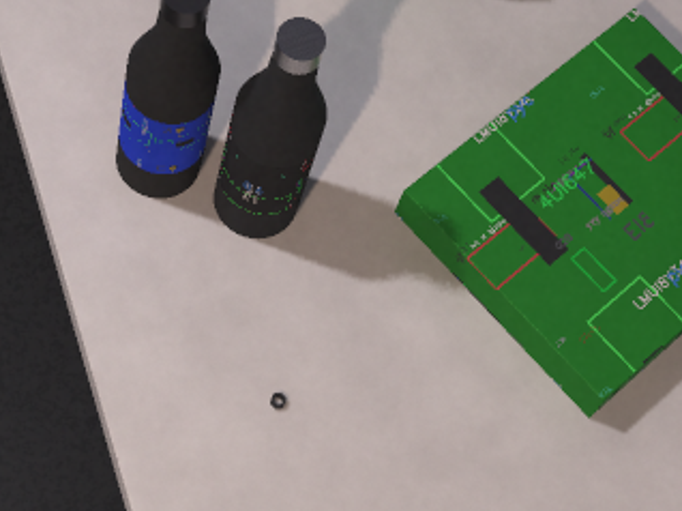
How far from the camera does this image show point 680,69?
1.401 meters

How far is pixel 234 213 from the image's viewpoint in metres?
1.310

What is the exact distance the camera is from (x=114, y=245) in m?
1.317

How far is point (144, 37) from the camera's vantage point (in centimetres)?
120.1

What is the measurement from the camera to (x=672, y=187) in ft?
4.464

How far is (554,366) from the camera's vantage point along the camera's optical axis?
131.3cm

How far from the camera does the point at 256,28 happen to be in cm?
140.1

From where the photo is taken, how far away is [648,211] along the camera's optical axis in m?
1.350

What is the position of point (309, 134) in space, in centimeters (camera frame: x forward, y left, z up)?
(120.8, 2.0, 7.7)

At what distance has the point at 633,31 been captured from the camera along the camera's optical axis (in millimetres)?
1407

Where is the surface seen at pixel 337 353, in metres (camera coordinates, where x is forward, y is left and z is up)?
(1.312, 0.002, -0.067)
